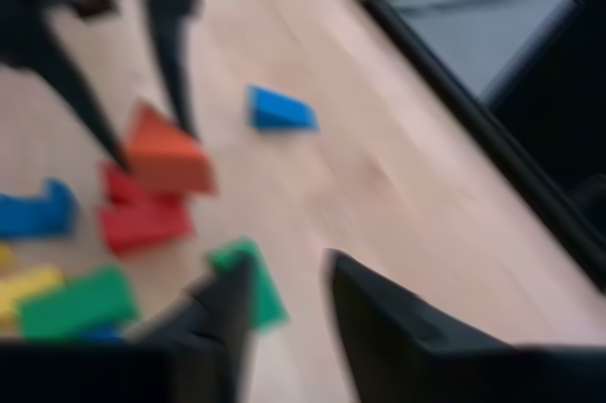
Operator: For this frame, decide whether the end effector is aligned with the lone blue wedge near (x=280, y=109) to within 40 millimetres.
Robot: yep
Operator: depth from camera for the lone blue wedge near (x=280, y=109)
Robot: 331 millimetres
